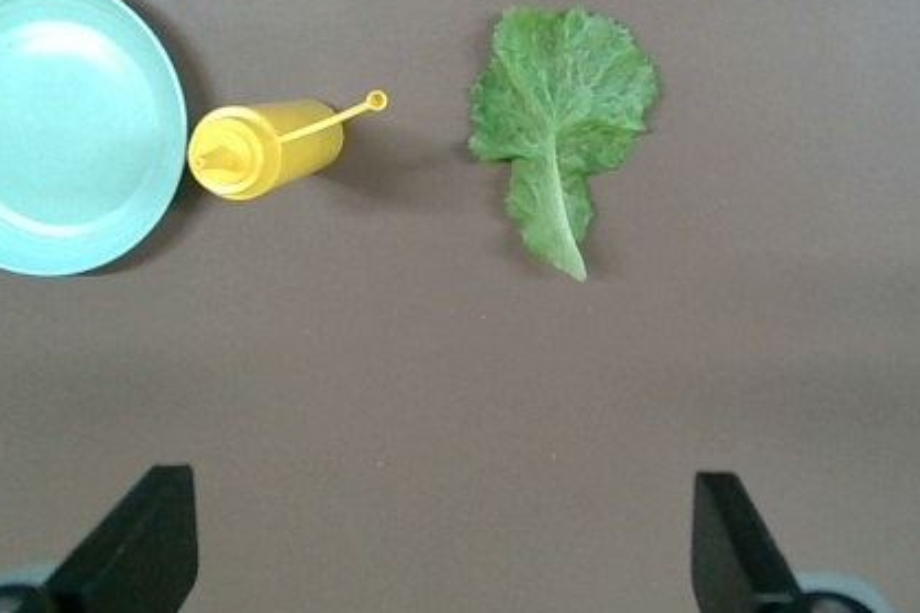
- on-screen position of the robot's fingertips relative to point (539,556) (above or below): Above.
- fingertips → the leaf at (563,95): 39.1 cm.
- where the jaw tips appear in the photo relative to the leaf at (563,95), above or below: Below.
